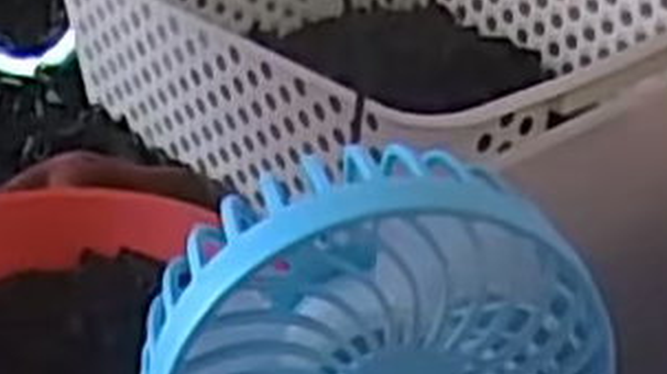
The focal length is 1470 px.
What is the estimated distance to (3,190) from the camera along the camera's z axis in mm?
694

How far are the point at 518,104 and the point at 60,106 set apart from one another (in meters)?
0.289

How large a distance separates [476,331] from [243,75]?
31.3 cm

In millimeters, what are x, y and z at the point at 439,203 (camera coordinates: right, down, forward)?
(22, 3, 301)

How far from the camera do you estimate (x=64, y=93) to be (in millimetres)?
785

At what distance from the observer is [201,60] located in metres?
0.661

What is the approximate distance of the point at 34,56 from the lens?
2.695ft

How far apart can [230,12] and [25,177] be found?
0.186 meters

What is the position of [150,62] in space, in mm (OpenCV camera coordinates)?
(-86, -59, 693)

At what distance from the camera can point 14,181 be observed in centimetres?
70.4

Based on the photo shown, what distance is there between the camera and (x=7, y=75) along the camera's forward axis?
0.822 m

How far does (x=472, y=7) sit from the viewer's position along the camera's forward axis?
796mm

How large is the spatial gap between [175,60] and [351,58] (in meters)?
0.115

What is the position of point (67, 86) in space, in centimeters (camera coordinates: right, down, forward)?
(-14.3, -5.4, 79.1)

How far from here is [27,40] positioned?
0.836 metres

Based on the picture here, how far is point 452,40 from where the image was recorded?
0.744 m
